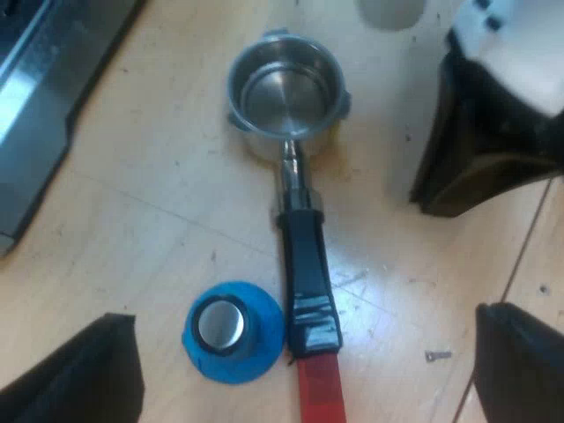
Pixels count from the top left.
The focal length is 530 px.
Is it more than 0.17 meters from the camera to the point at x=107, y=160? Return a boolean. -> True
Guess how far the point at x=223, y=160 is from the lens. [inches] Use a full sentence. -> The point at x=223, y=160 is at a depth of 11.8 inches.
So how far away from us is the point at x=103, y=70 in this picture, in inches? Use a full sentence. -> The camera sees the point at x=103, y=70 at a depth of 12.1 inches.
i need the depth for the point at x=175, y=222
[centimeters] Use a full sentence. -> Along the camera's viewing axis, the point at x=175, y=222 is 29.1 centimeters out.
